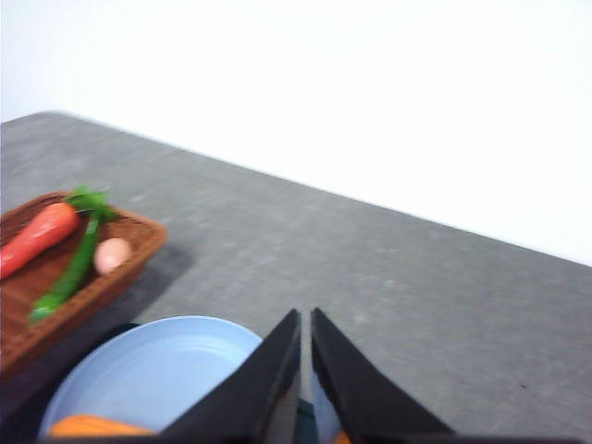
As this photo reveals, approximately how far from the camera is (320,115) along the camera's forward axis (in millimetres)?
720

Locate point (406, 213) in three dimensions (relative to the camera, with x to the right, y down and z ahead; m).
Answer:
(0.184, -0.013, 0.744)

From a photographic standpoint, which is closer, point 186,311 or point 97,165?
point 186,311

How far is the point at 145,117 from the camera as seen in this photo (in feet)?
2.900

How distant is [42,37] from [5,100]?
0.253 meters

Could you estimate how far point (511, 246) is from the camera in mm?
691

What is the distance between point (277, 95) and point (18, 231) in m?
0.443

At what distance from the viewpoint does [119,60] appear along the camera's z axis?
32.94 inches

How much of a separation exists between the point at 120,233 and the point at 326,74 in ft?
1.310

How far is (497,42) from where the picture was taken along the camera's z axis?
0.564 metres

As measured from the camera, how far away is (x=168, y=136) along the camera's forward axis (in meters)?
0.884

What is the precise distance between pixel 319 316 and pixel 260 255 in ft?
1.620

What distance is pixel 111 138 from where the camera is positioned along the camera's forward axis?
2.917 feet

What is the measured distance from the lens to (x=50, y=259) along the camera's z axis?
53.2cm

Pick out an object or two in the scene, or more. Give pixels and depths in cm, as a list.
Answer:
- plate (153, 371): 41.4 cm
- corn (91, 426): 32.8 cm

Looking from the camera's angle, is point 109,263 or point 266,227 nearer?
point 109,263

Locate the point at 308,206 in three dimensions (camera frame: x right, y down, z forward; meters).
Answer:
(0.009, -0.025, 0.733)

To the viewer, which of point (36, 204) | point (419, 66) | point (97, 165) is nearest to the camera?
point (36, 204)
